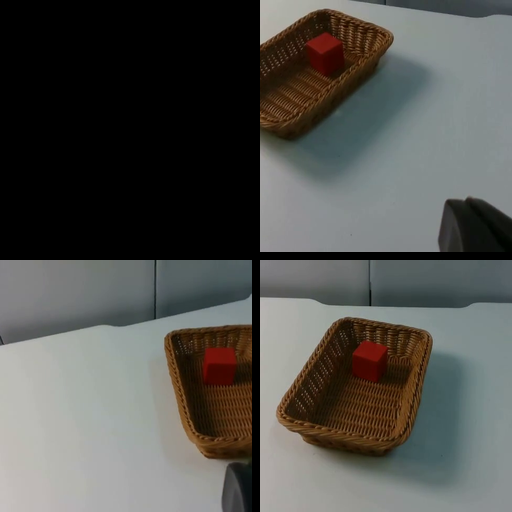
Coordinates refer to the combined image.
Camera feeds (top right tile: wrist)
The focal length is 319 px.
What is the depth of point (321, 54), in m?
0.584
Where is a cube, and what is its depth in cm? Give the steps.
Location: (326, 52)
Edge pixels: (317, 36), (335, 71)
Size in the image = sqrt((335 - 317)^2 + (71 - 36)^2) = 39 px
Physical size: about 7.4 cm
Depth = focal length * physical size / size in the image = 319 * 7.4 / 39 = 60.5 cm
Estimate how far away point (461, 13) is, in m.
0.779
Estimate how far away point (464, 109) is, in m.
0.533
